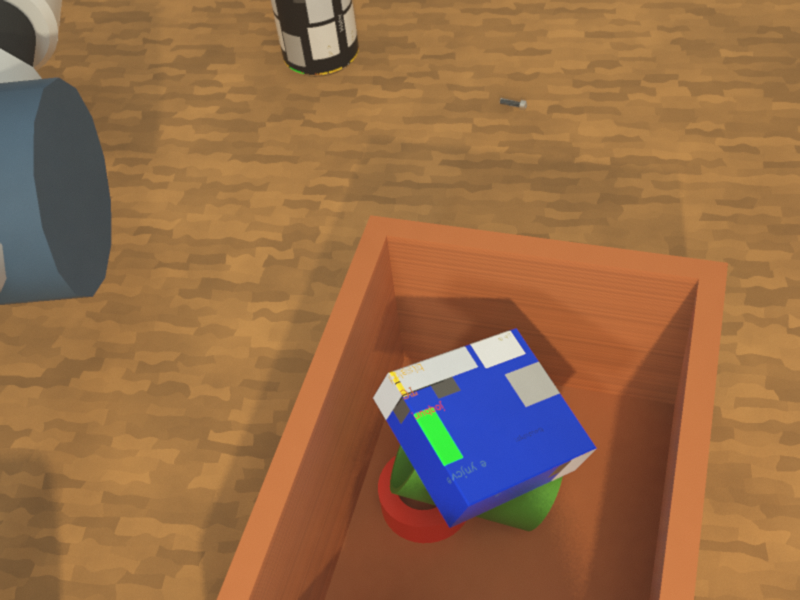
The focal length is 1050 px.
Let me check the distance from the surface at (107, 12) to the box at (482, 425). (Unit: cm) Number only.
65.4
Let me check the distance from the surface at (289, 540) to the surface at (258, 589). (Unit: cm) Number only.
3.8
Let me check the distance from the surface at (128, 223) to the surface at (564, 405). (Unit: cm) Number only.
40.4
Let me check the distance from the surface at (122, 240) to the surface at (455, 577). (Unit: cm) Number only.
36.9
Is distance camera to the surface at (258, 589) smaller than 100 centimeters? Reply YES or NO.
YES
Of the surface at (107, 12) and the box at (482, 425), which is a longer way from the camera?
surface at (107, 12)
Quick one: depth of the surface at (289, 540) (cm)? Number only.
50.6
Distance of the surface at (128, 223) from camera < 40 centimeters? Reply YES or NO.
NO
